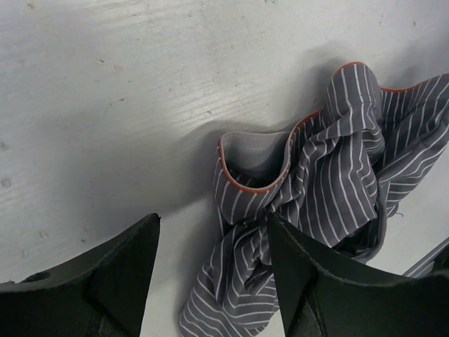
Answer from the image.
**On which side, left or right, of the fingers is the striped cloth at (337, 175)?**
right

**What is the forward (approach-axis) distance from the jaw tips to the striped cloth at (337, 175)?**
roughly 1.0 in

